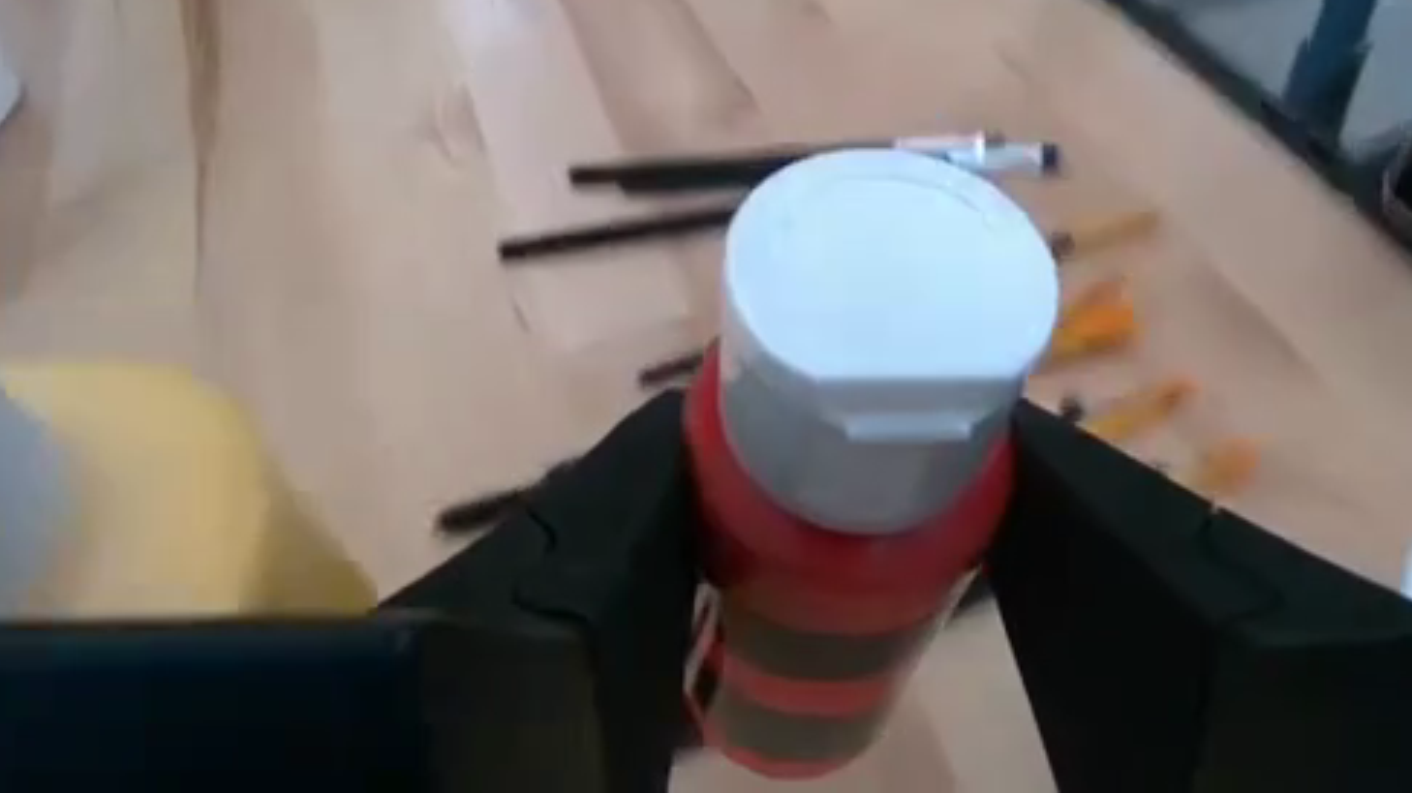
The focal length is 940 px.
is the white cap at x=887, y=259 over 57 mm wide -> no
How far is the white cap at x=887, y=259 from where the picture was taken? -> It's roughly 7.4 cm from the lens.
